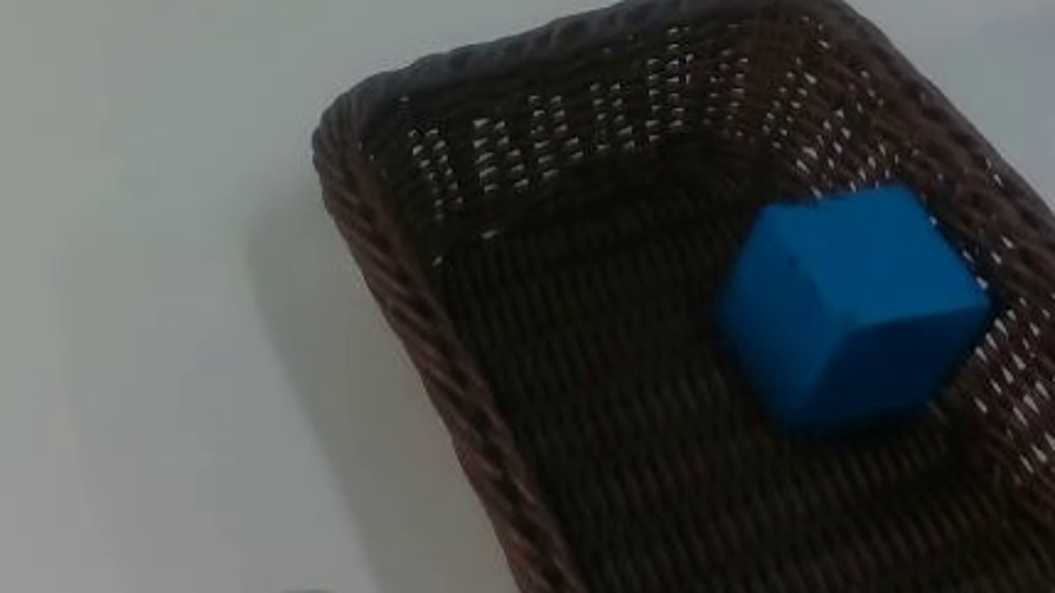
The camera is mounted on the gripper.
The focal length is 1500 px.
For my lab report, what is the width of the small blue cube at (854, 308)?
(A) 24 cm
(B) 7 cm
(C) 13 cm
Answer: B
